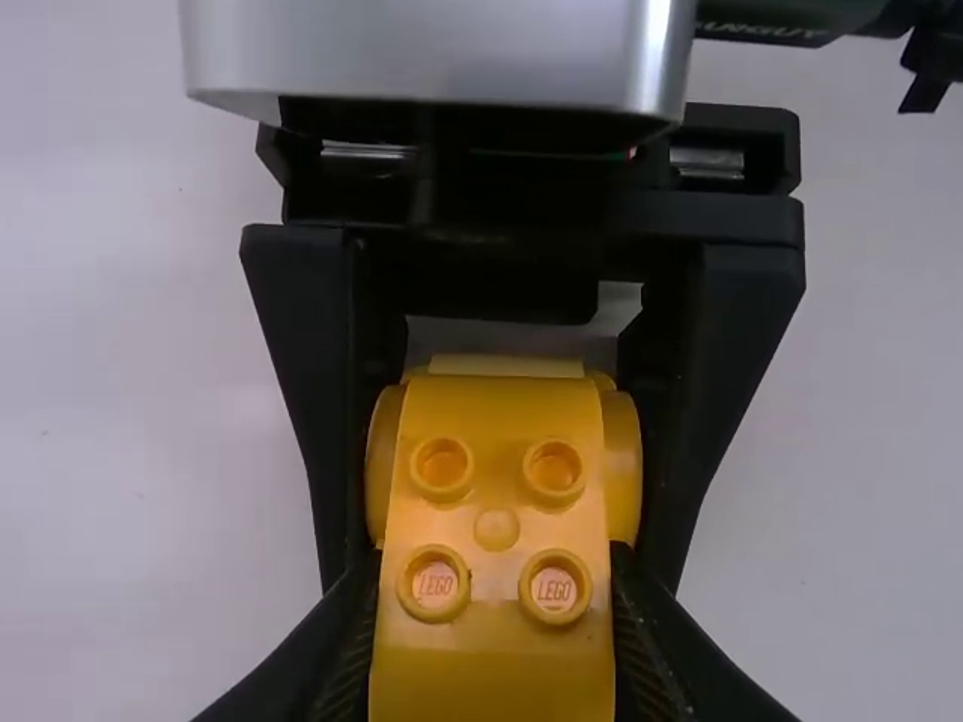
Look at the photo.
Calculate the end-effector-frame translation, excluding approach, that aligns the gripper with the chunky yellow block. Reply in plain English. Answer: 0.1 cm to the right and 1.9 cm up should do it.
